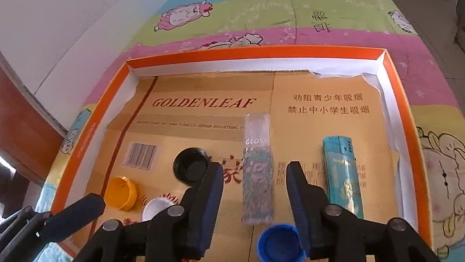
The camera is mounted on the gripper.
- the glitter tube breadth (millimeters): 21
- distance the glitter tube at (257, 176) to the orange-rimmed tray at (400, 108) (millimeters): 124
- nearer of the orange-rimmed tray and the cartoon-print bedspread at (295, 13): orange-rimmed tray
